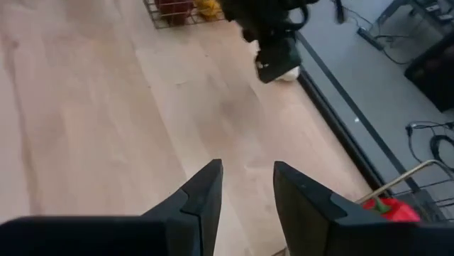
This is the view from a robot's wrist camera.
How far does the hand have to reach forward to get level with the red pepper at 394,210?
Approximately 17.8cm.

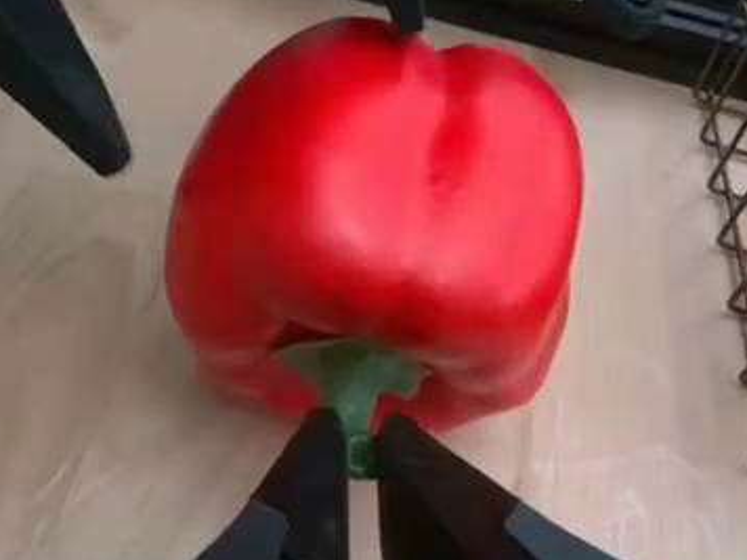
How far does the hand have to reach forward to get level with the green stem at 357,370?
Approximately 0.7cm.

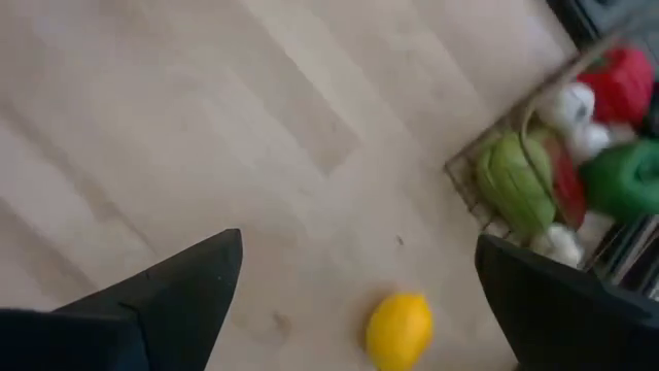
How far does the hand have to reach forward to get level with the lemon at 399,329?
Approximately 12.0cm.

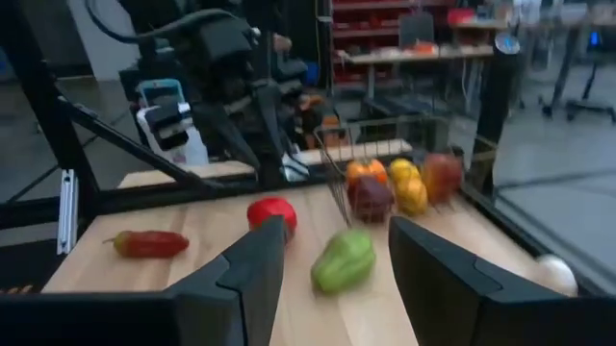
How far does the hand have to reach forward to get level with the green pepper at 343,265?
Approximately 25.0cm.

